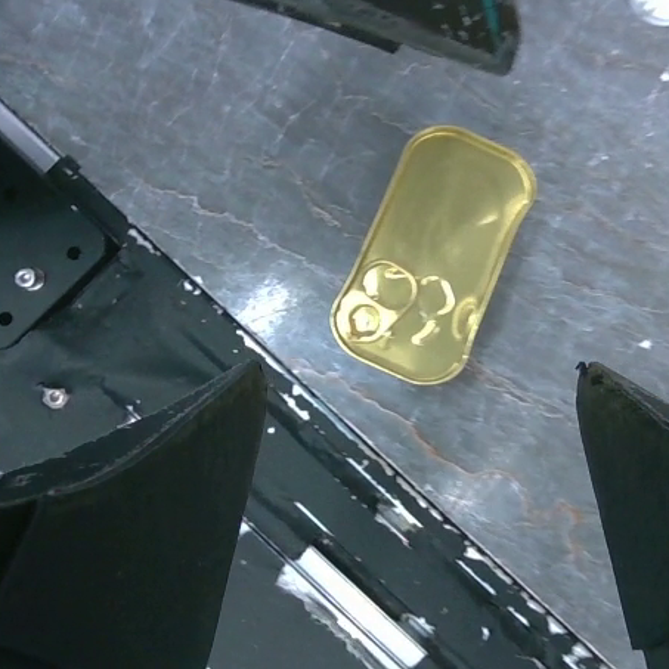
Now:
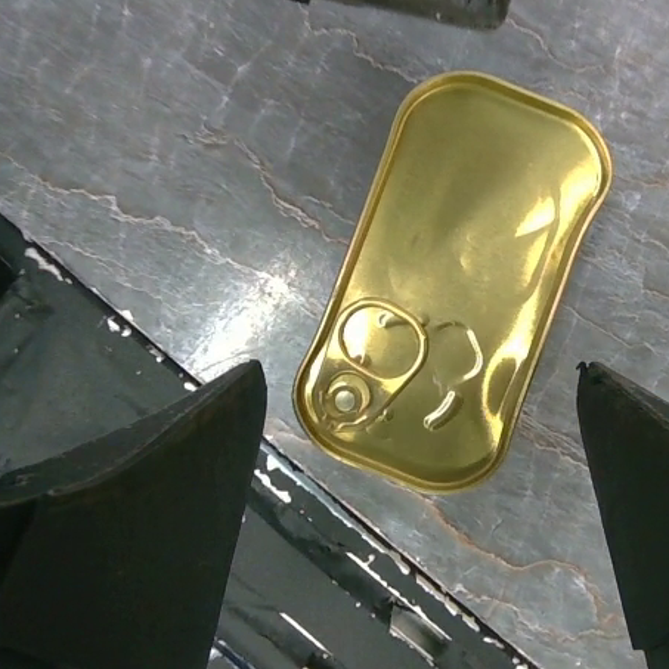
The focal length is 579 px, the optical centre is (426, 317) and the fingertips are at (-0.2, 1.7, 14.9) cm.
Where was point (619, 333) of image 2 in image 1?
[545, 309]
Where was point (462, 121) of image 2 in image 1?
[446, 155]
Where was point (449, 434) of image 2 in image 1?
[429, 349]
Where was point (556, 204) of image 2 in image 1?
[500, 208]
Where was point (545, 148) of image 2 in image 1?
[496, 175]
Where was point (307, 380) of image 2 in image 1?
[340, 309]
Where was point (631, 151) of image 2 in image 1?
[555, 188]
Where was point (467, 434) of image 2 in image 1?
[440, 351]
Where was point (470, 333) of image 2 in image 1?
[445, 284]
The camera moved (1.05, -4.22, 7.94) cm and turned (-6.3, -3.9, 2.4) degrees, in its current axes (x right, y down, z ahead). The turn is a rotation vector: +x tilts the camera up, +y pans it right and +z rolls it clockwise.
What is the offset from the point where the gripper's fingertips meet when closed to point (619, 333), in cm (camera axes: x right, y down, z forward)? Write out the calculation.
Match in image 1: (545, 309)
Lens distortion: small
Corrected for the turn = (545, 309) rotated by (6.3, 3.9, -2.4) degrees = (586, 238)
Disparity in y = 238 - 333 = -95 px
Pixels from centre = 238 - 317 = -79 px
Depth = (focal length × move down - pixels from centre × move ahead) / disparity = (579 × (-4.22) - (-79) × 7.94) / (-95) = (-2443.38 - (-627.26)) / (-95) = -1816.12 / (-95) = 19.1 cm
Right of the camera = (x - centre x) × depth / focal length = (619 - 426) × 19.1 / 579 = 6.4 cm
Down from the camera = (y - centre y) × depth / focal length = (333 - 317) × 19.1 / 579 = 0.5 cm
From the fingertips = (right, down, depth) - fingertips = (6.4, 0.5, 19.1) - (-0.2, 1.7, 14.9) = (6.6, -1.2, 4.2) cm
Between the fingers? no
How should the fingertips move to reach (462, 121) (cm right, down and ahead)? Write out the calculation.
Match in image 1: (446, 155)
Lens distortion: small
Corrected for the turn = (446, 155) rotated by (6.3, 3.9, -2.4) degrees = (479, 81)
Disparity in y = 81 - 121 = -40 px
Pixels from centre = 81 - 317 = -236 px
Depth = (focal length × move down - pixels from centre × move ahead) / disparity = (579 × (-4.22) - (-236) × 7.94) / (-40) = (-2443.38 - (-1873.84)) / (-40) = -569.54 / (-40) = 14.2 cm
Right of the camera = (x - centre x) × depth / focal length = (462 - 426) × 14.2 / 579 = 0.9 cm
Down from the camera = (y - centre y) × depth / focal length = (121 - 317) × 14.2 / 579 = -4.8 cm
From the fingertips = (right, down, depth) - fingertips = (0.9, -4.8, 14.2) - (-0.2, 1.7, 14.9) = (1.1, -6.5, -0.7) cm
Between the fingers? no
